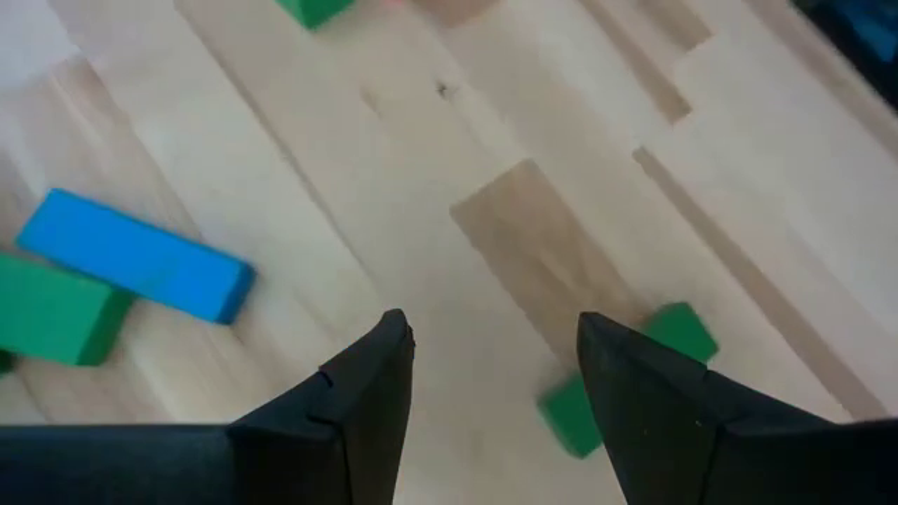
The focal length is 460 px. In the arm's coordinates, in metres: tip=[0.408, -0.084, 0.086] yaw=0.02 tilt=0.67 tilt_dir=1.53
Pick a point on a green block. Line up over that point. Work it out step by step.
Green block: pixel (573, 417)
Where the gripper would land: (471, 365)
Error right in the image ≈ 0.037 m
Error up in the image ≈ -0.020 m
Image right, in the arm's axes = (cos(yaw), sin(yaw)) = (cos(0.02), sin(0.02)) = (1.000, 0.020)
Image up, in the arm's axes = (-sin(yaw), cos(yaw)) = (-0.020, 1.000)
Move = error right · image right + error up · image up = 0.037 · (1.000, 0.020) + (-0.020) · (-0.020, 1.000) = (0.037, -0.019) m
New position = tip + move = (0.408, -0.084) + (0.037, -0.019) = (0.445, -0.103) m
Distance to move = √(0.037² + (-0.019)²) = 0.042 m
Lined up before the move (within 0.02 m)? 0.042 ≥ 0.02, so no
